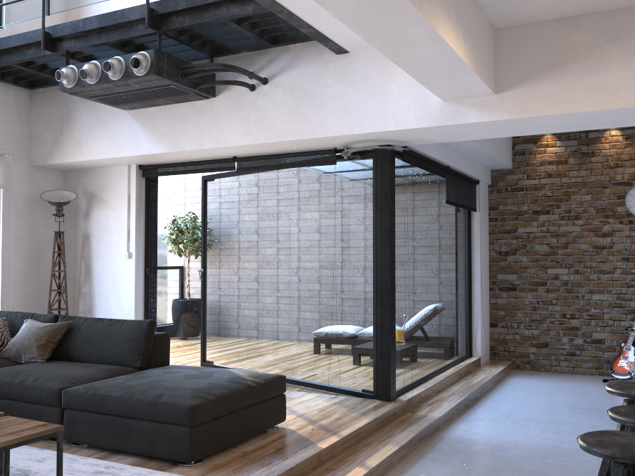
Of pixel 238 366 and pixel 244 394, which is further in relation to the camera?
pixel 238 366

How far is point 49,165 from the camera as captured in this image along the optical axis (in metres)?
6.25

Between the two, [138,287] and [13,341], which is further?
[138,287]

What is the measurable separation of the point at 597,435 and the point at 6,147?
565 cm

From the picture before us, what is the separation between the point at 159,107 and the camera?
553 centimetres

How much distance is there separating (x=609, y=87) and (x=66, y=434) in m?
3.92

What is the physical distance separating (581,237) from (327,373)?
3620 millimetres

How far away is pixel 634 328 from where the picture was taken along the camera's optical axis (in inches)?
264

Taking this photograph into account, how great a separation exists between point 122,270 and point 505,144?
4451 mm

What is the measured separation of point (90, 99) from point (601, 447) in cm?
466

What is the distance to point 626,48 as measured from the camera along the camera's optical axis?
12.5ft

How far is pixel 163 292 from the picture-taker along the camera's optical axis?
9.56 meters

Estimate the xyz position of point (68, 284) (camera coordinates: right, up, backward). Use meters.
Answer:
(-2.55, -0.48, -6.54)

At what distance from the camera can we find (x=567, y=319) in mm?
7257

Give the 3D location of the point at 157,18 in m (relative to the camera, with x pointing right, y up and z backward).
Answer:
(-1.17, 1.61, -4.66)

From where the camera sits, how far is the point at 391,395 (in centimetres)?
499

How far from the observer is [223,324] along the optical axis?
6.57 meters

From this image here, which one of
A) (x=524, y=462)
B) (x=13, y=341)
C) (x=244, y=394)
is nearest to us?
(x=244, y=394)

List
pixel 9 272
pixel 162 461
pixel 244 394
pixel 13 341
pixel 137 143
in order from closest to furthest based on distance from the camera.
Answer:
pixel 162 461 < pixel 244 394 < pixel 13 341 < pixel 137 143 < pixel 9 272

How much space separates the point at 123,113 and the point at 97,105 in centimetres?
33

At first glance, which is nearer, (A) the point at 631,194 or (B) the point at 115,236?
(B) the point at 115,236

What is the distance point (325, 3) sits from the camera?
2.70 meters

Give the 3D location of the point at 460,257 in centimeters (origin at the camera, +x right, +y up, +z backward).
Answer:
(160, -22, -703)
